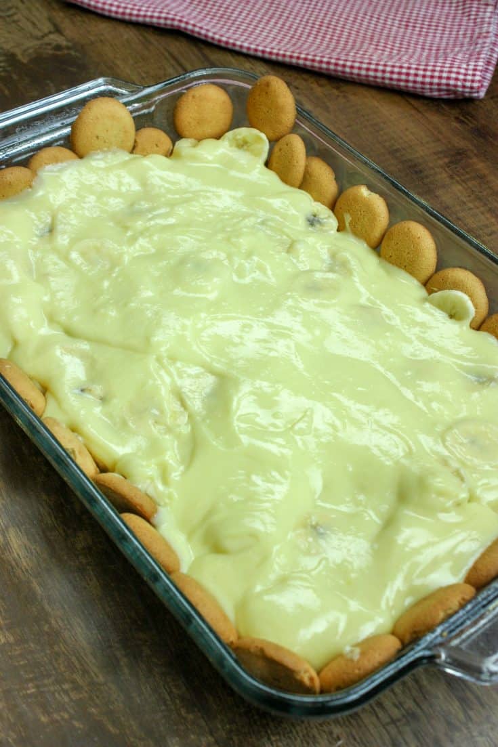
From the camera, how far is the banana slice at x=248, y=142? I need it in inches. The camera is 33.0 in from the banana slice at x=248, y=142.
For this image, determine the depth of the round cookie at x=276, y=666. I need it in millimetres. That's 585 mm.
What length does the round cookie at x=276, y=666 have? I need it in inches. About 1.6 in, I think.
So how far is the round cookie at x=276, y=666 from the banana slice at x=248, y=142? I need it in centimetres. Roughly 36.6 cm in a straight line.
